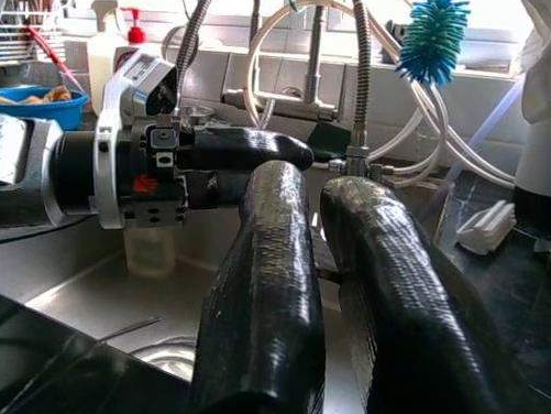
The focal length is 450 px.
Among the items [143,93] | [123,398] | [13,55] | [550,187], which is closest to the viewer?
[123,398]

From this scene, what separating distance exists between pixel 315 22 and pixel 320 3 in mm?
24

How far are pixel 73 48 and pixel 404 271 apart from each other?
0.895 meters

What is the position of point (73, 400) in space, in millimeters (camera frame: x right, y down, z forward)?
(-103, 98, 223)

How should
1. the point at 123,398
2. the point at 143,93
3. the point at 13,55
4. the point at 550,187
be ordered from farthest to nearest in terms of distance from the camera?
the point at 13,55
the point at 550,187
the point at 143,93
the point at 123,398

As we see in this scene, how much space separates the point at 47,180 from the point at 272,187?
0.636 ft

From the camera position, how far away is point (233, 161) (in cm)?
24.7

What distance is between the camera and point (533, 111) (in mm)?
406

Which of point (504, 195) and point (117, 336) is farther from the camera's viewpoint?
point (117, 336)

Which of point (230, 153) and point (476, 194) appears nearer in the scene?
point (230, 153)

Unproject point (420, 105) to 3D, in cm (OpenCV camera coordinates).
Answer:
(16.9, -11.9, 50.2)

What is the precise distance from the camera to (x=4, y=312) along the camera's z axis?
282mm

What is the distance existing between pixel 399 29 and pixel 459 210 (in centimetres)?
29.6

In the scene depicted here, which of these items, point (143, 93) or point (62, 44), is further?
point (62, 44)

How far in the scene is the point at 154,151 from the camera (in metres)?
0.236

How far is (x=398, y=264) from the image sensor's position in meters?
0.063

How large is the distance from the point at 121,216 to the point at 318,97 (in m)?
0.435

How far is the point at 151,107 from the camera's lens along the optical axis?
0.909ft

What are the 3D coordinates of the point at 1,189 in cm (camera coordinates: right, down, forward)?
(-14.1, -0.9, 22.2)

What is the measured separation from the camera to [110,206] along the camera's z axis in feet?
0.780

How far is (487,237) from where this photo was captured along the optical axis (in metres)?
0.372

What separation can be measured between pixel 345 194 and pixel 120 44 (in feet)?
2.478

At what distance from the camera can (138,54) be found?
0.941 ft
